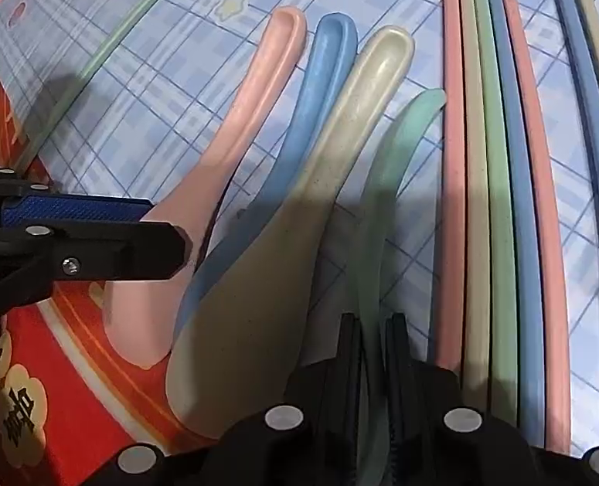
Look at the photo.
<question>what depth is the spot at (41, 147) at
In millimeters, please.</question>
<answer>244 millimeters</answer>
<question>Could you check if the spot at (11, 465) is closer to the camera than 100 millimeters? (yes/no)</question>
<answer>no</answer>
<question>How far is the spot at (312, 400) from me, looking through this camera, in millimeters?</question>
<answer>90 millimeters</answer>
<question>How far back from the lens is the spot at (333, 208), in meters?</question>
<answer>0.16 meters</answer>
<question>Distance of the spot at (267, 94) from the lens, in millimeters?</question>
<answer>176 millimeters</answer>
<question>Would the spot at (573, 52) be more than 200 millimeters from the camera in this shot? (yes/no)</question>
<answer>no</answer>
